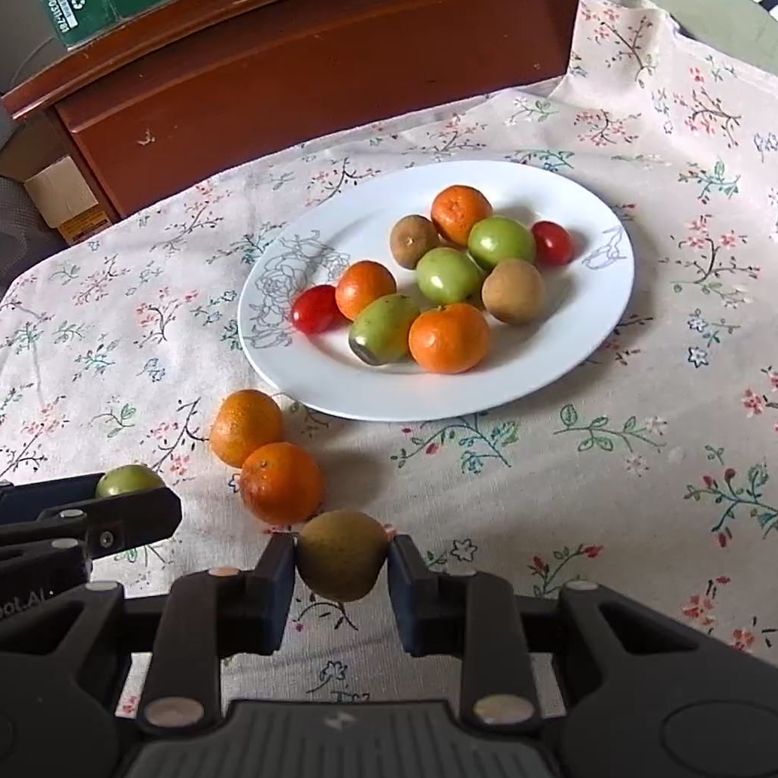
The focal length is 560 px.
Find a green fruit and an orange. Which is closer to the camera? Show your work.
Green fruit: at (381, 329), depth ≈ 23.6 cm
Orange: at (280, 481), depth ≈ 20.8 cm
Compare the depths: 20.8 < 23.6
Closer: orange
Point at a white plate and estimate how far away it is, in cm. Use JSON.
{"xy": [317, 369], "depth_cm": 25.5}
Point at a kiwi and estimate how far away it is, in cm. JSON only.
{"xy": [414, 234], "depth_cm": 27.4}
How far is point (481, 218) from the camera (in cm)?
26.9
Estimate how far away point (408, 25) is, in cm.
33.8
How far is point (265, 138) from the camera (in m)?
0.411
